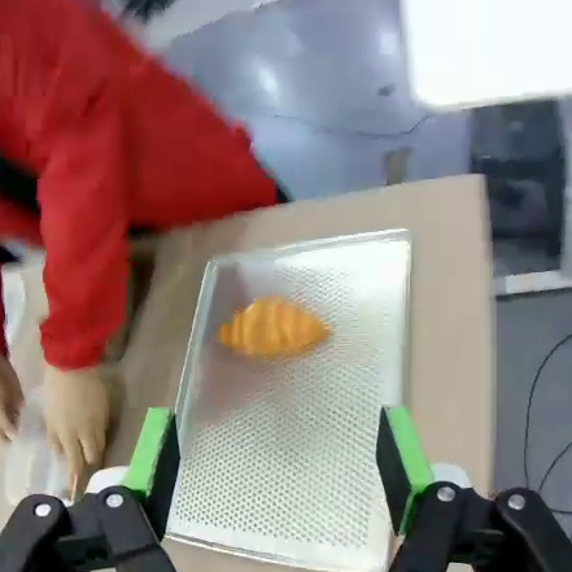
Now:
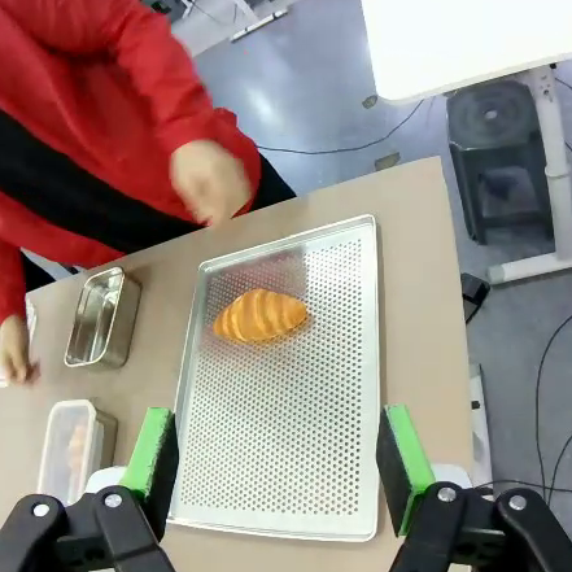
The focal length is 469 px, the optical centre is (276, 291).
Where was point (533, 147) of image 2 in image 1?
[554, 164]
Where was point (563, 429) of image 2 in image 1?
[551, 449]
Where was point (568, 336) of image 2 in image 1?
[565, 355]
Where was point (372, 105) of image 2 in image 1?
[387, 95]
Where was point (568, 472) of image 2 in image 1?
[553, 491]
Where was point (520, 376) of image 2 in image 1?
[513, 391]
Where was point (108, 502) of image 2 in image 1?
on the gripper
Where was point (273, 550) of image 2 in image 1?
out of view
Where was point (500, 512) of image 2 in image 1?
on the gripper
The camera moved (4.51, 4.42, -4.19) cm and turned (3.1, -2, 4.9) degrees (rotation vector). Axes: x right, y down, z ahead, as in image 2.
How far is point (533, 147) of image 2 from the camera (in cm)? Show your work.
In image 1: (554, 164)
Lens distortion: too large to triangulate
Depth ≈ 108.2 cm
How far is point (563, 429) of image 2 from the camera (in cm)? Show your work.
In image 1: (551, 449)
Lens distortion: too large to triangulate
Depth ≈ 107.1 cm
